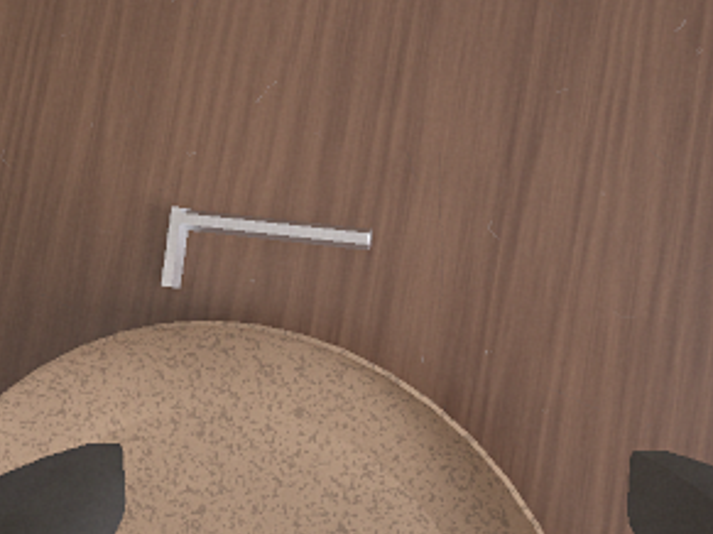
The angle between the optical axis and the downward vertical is 10°.
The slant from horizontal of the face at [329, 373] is 27°.
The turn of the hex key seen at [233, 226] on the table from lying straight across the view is 7°.
